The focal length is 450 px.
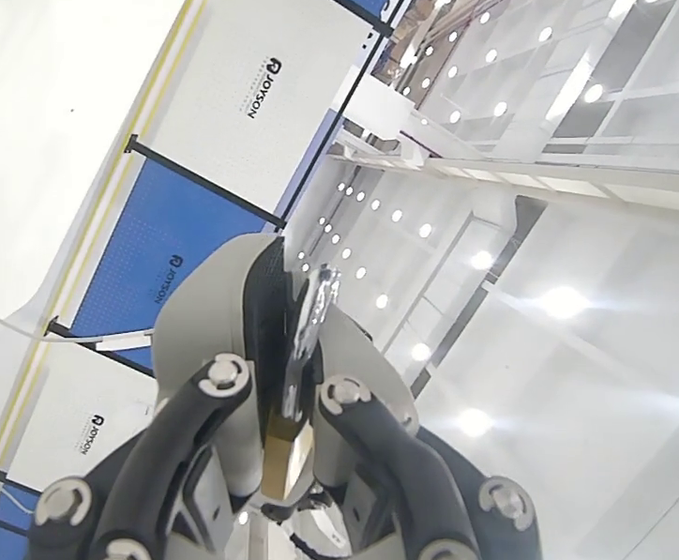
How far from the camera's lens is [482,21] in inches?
255.08

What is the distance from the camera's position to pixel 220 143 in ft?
9.197

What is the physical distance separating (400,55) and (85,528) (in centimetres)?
786.2

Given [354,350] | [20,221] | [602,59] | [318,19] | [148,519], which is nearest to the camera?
[148,519]

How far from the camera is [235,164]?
2.856 metres

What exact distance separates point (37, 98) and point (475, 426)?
17.784 ft

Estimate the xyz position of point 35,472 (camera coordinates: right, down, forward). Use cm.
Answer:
(-265.1, 168.5, 358.1)

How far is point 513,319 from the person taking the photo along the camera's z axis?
16.700ft

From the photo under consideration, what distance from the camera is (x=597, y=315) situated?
4.466 m

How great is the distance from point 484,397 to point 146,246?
396.4cm

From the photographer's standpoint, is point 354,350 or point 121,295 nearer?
point 354,350

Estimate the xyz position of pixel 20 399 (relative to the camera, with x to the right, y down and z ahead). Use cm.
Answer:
(-259.6, 97.3, 334.6)

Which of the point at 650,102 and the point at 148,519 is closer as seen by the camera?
the point at 148,519

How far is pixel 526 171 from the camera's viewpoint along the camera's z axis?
4916 mm

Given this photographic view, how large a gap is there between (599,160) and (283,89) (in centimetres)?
336.7

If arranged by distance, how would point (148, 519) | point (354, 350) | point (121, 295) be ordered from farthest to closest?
point (121, 295), point (354, 350), point (148, 519)

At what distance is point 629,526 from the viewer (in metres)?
4.015

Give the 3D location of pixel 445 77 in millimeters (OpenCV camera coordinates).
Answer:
(1548, -2980, 6724)

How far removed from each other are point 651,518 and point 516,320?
210.6 centimetres

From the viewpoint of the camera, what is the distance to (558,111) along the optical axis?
5.051 m

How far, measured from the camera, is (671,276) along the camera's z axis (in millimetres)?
4088

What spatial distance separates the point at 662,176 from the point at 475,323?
2.359 metres

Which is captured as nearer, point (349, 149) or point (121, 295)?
point (121, 295)
